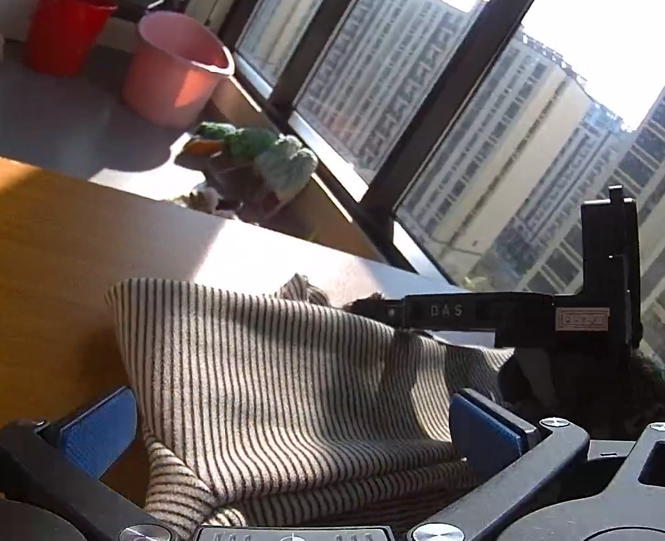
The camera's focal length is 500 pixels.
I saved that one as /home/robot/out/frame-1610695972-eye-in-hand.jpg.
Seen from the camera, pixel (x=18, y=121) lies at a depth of 1.3 meters.
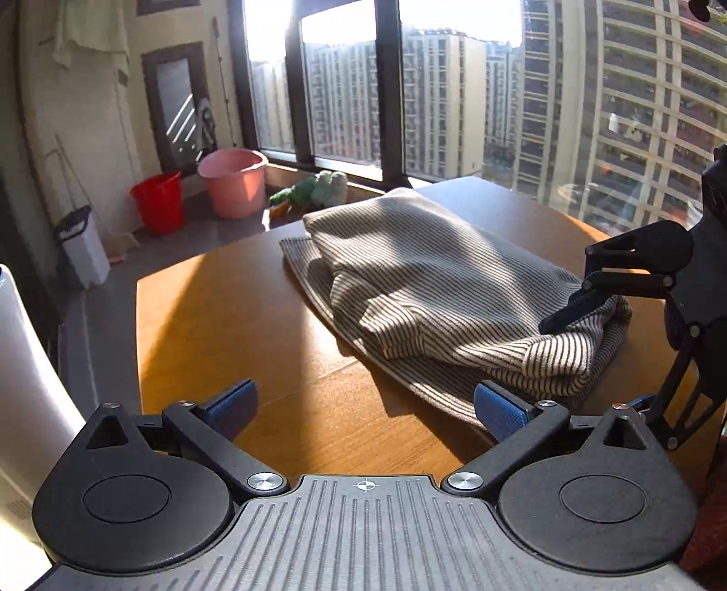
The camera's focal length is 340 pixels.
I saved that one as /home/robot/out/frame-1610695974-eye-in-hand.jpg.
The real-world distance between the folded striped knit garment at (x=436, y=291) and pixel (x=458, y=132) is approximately 1.2 meters.
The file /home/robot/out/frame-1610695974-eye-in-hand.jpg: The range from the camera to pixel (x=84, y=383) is 0.9 meters.
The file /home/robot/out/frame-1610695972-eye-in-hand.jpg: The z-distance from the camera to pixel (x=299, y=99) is 1.9 meters.
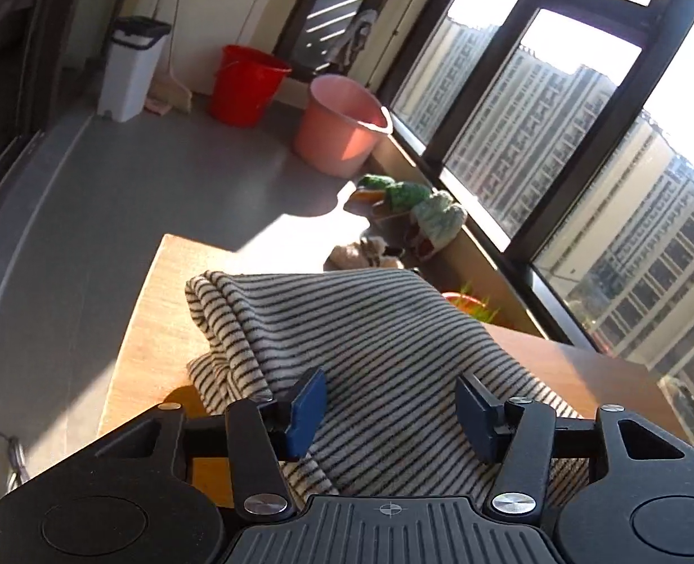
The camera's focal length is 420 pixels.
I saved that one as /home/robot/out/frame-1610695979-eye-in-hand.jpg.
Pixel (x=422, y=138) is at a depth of 2.0 meters.
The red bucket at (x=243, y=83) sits 1.7 meters from the camera.
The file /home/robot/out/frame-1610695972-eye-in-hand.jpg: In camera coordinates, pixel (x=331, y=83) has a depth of 1.7 meters.
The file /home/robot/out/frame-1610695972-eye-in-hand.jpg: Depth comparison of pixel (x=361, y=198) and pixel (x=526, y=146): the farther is pixel (x=361, y=198).
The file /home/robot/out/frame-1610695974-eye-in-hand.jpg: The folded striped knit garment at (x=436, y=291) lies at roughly 0.3 meters from the camera.
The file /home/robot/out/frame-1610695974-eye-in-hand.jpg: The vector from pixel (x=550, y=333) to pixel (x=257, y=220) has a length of 1.8 meters.
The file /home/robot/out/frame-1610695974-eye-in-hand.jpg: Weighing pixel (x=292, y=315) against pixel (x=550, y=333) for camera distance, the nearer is pixel (x=550, y=333).
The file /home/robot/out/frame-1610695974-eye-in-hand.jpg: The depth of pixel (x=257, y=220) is 1.8 meters.
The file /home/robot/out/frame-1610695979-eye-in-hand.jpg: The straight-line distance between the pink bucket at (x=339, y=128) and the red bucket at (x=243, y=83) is 0.5 meters.
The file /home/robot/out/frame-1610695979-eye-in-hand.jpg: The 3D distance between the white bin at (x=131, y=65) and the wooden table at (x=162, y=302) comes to 1.5 meters.
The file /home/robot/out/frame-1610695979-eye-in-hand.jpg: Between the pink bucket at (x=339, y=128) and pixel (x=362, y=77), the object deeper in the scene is pixel (x=362, y=77).
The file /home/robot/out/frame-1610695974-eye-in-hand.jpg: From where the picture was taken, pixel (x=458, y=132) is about 1.2 meters away.
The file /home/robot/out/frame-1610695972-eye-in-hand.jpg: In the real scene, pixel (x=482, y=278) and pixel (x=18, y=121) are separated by 1.4 meters, point to point.
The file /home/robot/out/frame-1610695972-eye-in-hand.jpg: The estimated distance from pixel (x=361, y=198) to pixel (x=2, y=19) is 1.6 meters.
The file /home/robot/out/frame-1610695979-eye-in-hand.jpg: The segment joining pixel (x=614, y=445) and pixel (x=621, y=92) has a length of 1.4 meters.
